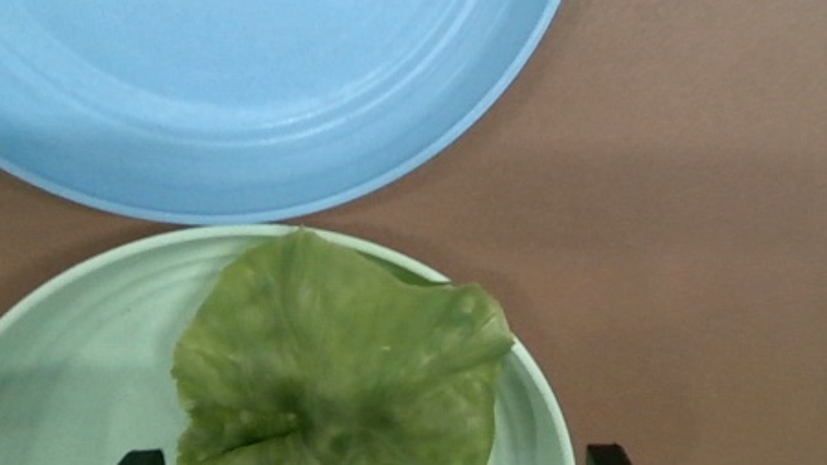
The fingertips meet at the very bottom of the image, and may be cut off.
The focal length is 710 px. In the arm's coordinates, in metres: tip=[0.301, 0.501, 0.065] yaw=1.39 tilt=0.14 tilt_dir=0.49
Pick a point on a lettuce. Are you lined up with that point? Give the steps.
Lettuce: pixel (333, 399)
Where the gripper would land: (378, 423)
Offset right in the image ≈ -0.010 m
Offset up in the image ≈ 0.005 m
Image right, in the arm's axes = (cos(yaw), sin(yaw)) = (cos(1.39), sin(1.39)) = (0.180, 0.984)
Image up, in the arm's axes = (-sin(yaw), cos(yaw)) = (-0.984, 0.180)
Move = offset right × image right + offset up × image up = -0.010 × (0.180, 0.984) + 0.005 × (-0.984, 0.180) = (-0.007, -0.009) m
Goal = tip + move = (0.301, 0.501) + (-0.007, -0.009) = (0.294, 0.492) m
Distance to move = √((-0.007)² + (-0.009)²) = 0.011 m
Lined up (within 0.02 m)? 0.011 < 0.02, so yes
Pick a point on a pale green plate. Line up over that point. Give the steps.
Pale green plate: pixel (19, 361)
Where the gripper would land: (378, 423)
Offset right in the image ≈ -0.103 m
Offset up in the image ≈ 0.002 m
Image right, in the arm's axes = (cos(yaw), sin(yaw)) = (cos(1.39), sin(1.39)) = (0.180, 0.984)
Image up, in the arm's axes = (-sin(yaw), cos(yaw)) = (-0.984, 0.180)
Move = offset right × image right + offset up × image up = -0.103 × (0.180, 0.984) + 0.002 × (-0.984, 0.180) = (-0.021, -0.101) m
Goal = tip + move = (0.301, 0.501) + (-0.021, -0.101) = (0.280, 0.400) m
Distance to move = √((-0.021)² + (-0.101)²) = 0.103 m
Lined up to begin with (within 0.02 m)? 0.103 ≥ 0.02, so no
